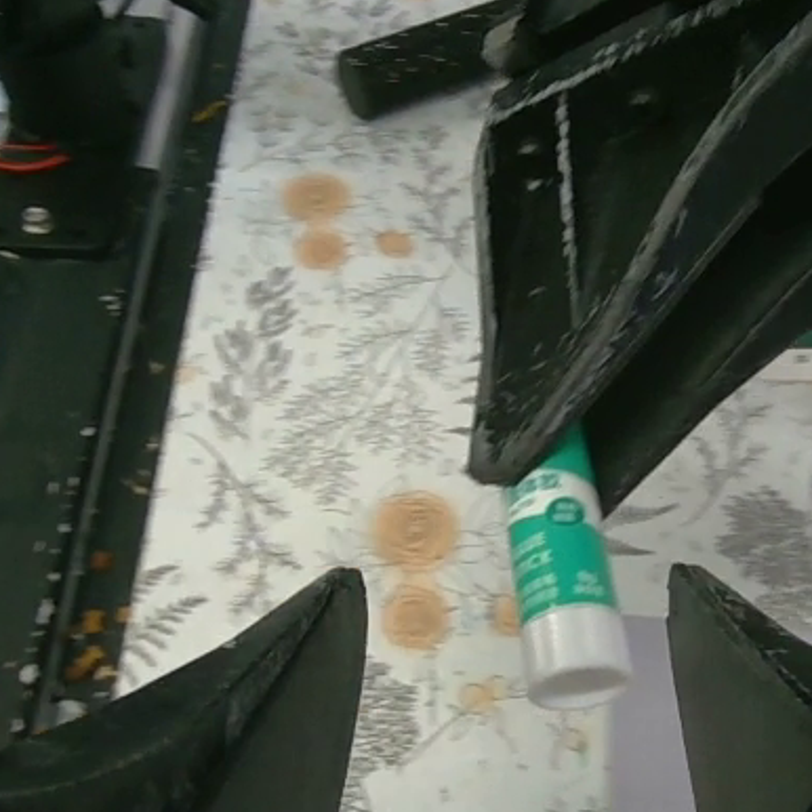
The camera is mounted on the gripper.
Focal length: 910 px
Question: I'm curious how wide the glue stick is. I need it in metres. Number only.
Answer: 0.017

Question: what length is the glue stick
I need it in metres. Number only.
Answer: 0.048

